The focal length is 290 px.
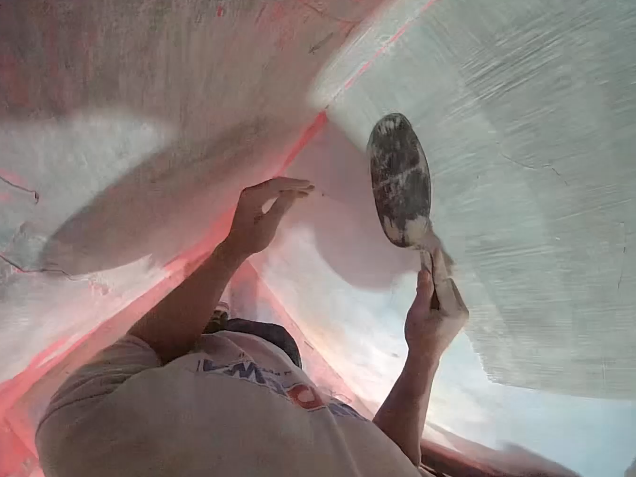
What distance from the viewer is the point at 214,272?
397 millimetres

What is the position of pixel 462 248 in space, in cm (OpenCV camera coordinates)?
(20.4, 1.4, 37.4)

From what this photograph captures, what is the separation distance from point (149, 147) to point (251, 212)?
0.22 m

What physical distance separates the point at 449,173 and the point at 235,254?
1.003 feet

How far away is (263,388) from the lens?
0.26 meters

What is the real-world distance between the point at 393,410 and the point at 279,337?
0.989ft

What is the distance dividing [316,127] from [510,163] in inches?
12.30

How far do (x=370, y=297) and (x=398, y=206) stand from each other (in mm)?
403

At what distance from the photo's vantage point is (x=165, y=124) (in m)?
0.18

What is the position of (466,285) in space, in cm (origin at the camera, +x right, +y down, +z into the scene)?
(23.1, 7.3, 40.5)

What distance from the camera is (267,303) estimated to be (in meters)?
1.50

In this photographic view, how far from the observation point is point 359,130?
0.40m

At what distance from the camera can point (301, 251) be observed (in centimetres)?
85.0

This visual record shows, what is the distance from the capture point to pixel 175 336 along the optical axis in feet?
1.24

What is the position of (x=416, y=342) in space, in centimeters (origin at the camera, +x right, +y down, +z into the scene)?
(13.6, 14.5, 36.8)

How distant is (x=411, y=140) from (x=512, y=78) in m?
0.15

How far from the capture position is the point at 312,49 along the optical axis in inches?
8.13

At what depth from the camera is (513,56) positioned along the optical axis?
179 millimetres
